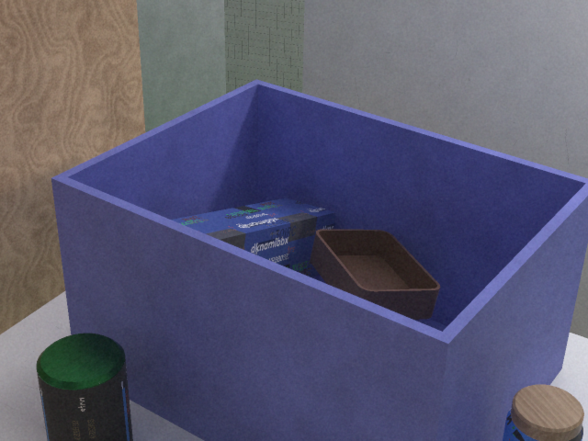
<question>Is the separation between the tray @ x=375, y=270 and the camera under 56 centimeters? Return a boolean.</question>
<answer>False</answer>
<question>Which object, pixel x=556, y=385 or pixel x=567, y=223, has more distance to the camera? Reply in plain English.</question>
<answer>Measured from the camera, the farther of pixel x=556, y=385 and pixel x=567, y=223 is pixel x=556, y=385.</answer>
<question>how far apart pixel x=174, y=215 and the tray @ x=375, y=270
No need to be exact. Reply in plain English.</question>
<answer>The direct distance between pixel x=174, y=215 and the tray @ x=375, y=270 works out to 22 centimeters.</answer>
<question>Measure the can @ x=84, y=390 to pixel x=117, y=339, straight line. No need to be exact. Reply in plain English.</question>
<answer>distance from the can @ x=84, y=390 to pixel x=117, y=339 is roughly 12 centimeters</answer>
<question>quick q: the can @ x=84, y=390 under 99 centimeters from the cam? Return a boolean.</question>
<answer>True</answer>
